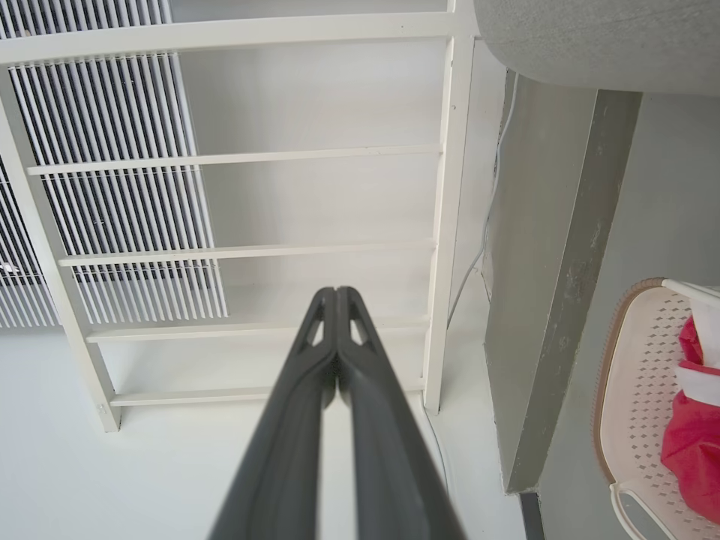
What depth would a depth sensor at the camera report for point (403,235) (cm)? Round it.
106 centimeters

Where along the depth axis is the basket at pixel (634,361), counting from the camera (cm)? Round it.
48 centimeters

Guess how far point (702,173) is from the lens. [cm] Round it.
49 centimeters

